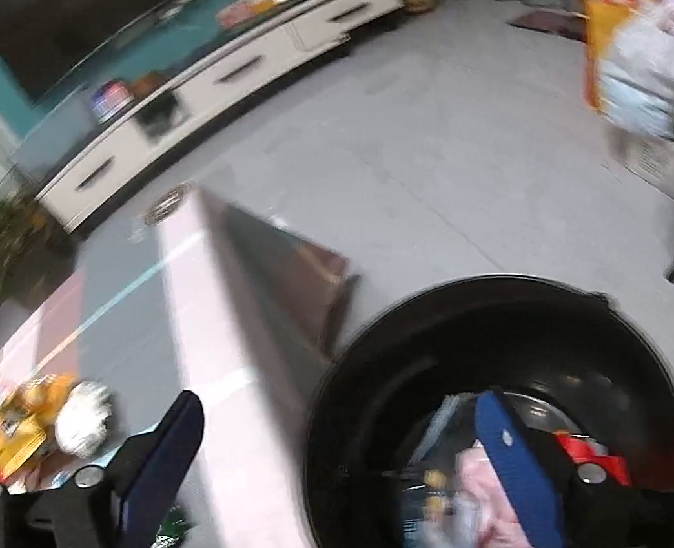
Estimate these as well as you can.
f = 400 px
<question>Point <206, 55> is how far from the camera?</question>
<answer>Roughly 1.56m</answer>
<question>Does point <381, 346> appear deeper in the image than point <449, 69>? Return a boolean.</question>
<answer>False</answer>
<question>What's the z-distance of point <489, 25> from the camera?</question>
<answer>Roughly 1.55m</answer>
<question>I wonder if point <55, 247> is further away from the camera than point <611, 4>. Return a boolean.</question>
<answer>True</answer>
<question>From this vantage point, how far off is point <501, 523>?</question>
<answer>Roughly 0.24m</answer>
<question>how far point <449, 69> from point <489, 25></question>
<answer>Roughly 0.53m</answer>
